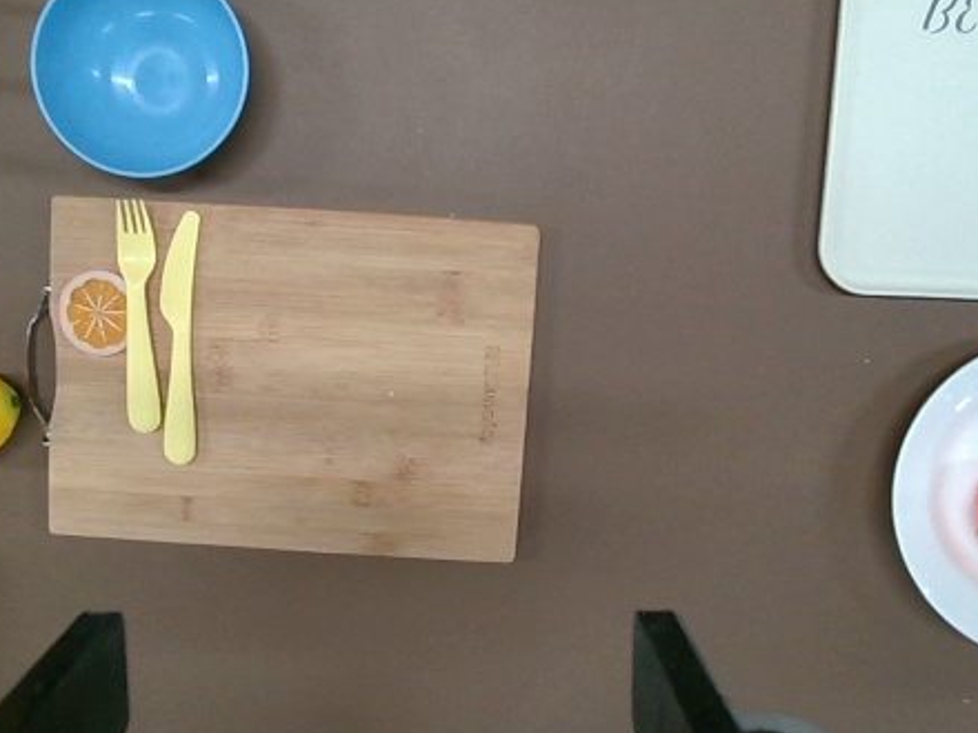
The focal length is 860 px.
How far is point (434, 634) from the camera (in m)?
0.625
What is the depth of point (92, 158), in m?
0.543
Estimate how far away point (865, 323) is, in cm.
60.4
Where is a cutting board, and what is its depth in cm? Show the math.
Position in the image: (363, 340)
Endpoints: (56, 364), (528, 395)
Apparent size = sqrt((528 - 56)**2 + (395 - 364)**2) = 473 px
Physical size ~ 32.5 cm
Depth = focal length * physical size / apparent size = 860 * 32.5 / 473 = 59.1 cm
